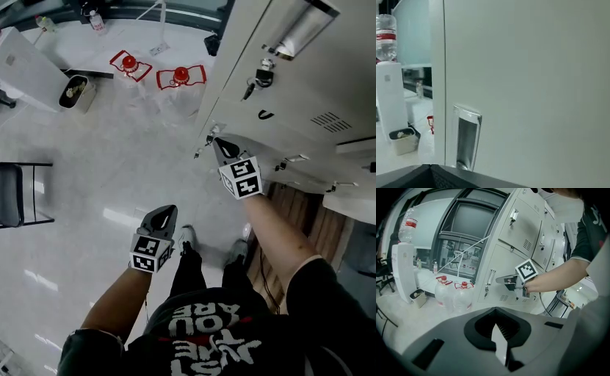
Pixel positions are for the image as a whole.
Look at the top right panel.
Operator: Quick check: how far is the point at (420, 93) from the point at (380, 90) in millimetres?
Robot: 493 mm.
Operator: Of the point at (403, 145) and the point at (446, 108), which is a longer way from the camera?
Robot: The point at (403, 145).
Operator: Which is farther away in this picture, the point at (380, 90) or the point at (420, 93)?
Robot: The point at (420, 93).
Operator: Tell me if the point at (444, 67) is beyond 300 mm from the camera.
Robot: No.
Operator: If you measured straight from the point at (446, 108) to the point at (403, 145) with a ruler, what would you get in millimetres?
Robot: 1066 mm.
